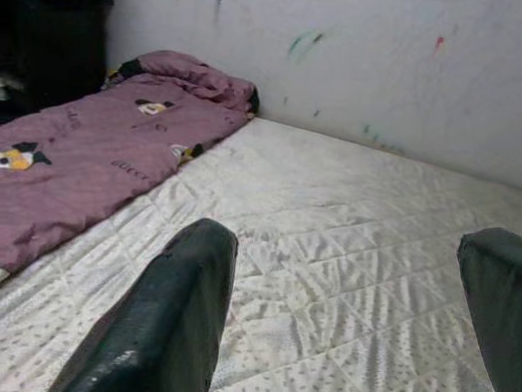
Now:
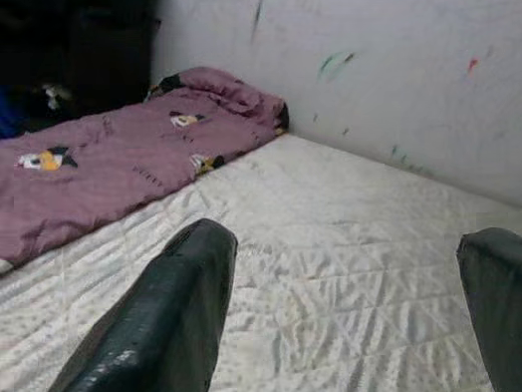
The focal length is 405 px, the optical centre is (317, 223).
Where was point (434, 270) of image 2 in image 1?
[423, 244]
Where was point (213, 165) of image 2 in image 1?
[192, 154]
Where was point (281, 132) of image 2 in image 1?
[252, 116]
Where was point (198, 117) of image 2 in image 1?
[167, 104]
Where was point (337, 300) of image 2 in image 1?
[341, 281]
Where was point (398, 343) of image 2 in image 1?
[404, 316]
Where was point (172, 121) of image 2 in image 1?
[141, 109]
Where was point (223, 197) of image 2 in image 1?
[209, 187]
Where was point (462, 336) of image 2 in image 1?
[459, 304]
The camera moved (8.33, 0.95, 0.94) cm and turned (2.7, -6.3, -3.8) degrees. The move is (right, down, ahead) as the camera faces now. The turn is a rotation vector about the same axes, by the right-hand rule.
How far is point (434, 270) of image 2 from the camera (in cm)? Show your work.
In image 1: (423, 244)
Lens distortion: small
Corrected for the turn = (423, 244) rotated by (-2.7, 6.3, 3.8) degrees = (470, 273)
Parallax in x = 470 - 434 = 36 px
Pixels from centre = 470 - 317 = 153 px
Depth = (focal length * move right - pixels from centre * move ahead) / parallax = (405 * 8.33 - 153 * 0.94) / 36 = (3373.65 - 143.82) / 36 = 3229.83 / 36 = 89.7 cm
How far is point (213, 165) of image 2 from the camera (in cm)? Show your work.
In image 1: (192, 154)
Lens distortion: small
Corrected for the turn = (192, 154) rotated by (-2.7, 6.3, 3.8) degrees = (244, 169)
Parallax in x = 244 - 213 = 31 px
Pixels from centre = 244 - 317 = -73 px
Depth = (focal length * move right - pixels from centre * move ahead) / parallax = (405 * 8.33 - (-73) * 0.94) / 31 = (3373.65 - (-68.62)) / 31 = 3442.27 / 31 = 111.0 cm
